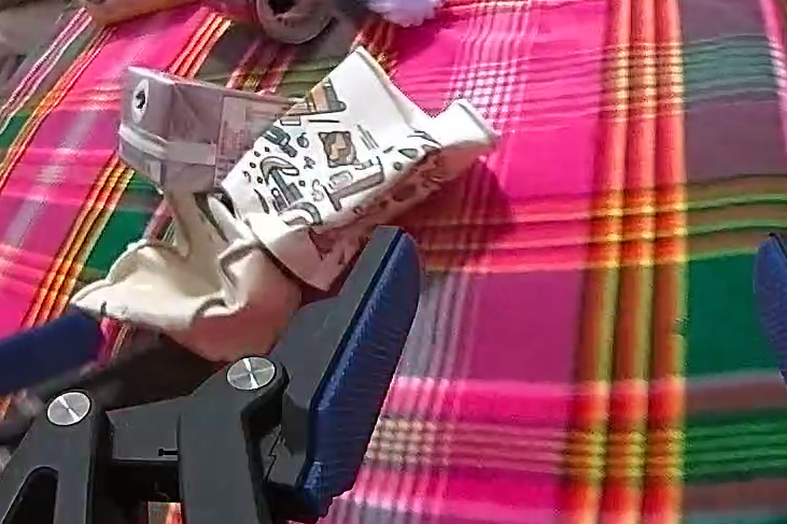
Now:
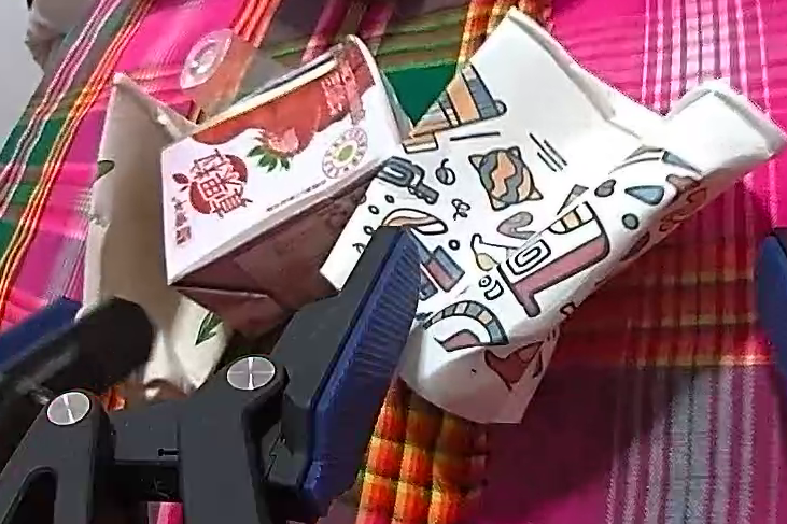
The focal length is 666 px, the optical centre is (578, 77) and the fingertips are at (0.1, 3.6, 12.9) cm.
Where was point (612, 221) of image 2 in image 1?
[388, 166]
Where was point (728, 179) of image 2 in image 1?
[463, 155]
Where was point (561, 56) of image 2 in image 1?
[384, 79]
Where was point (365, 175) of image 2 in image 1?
[255, 136]
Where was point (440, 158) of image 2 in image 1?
[301, 131]
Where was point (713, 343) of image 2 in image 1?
[447, 259]
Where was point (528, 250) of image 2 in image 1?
[334, 184]
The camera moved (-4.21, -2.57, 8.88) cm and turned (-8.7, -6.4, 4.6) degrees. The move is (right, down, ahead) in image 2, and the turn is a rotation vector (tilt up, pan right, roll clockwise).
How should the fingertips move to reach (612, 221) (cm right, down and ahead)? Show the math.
In image 1: (388, 166)
Lens distortion: small
Corrected for the turn = (388, 166) rotated by (8.7, 6.4, -4.6) degrees = (471, 75)
Disparity in y = 75 - 221 = -146 px
Pixels from centre = 75 - 77 = -2 px
Depth = (focal length * move down - pixels from centre * move ahead) / disparity = (666 * (-2.57) - (-2) * 8.88) / (-146) = (-1711.62 - (-17.76)) / (-146) = -1693.86 / (-146) = 11.6 cm
Right of the camera = (x - centre x) * depth / focal length = (612 - 578) * 11.6 / 666 = 0.6 cm
Down from the camera = (y - centre y) * depth / focal length = (221 - 77) * 11.6 / 666 = 2.5 cm
From the fingertips = (right, down, depth) - fingertips = (0.6, 2.5, 11.6) - (0.1, 3.6, 12.9) = (0.5, -1.1, -1.3) cm
If I closed now, would that point be between the fingertips? maybe
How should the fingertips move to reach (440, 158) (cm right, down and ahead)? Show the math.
In image 1: (301, 131)
Lens distortion: large, but it mostly cancels out here
Corrected for the turn = (301, 131) rotated by (8.7, 6.4, -4.6) degrees = (386, 48)
Disparity in y = 48 - 158 = -110 px
Pixels from centre = 48 - 77 = -29 px
Depth = (focal length * move down - pixels from centre * move ahead) / disparity = (666 * (-2.57) - (-29) * 8.88) / (-110) = (-1711.62 - (-257.52)) / (-110) = -1454.1 / (-110) = 13.2 cm
Right of the camera = (x - centre x) * depth / focal length = (440 - 578) * 13.2 / 666 = -2.7 cm
Down from the camera = (y - centre y) * depth / focal length = (158 - 77) * 13.2 / 666 = 1.6 cm
From the fingertips = (right, down, depth) - fingertips = (-2.7, 1.6, 13.2) - (0.1, 3.6, 12.9) = (-2.8, -2.0, 0.3) cm
If I closed now, would that point be between the fingertips? no
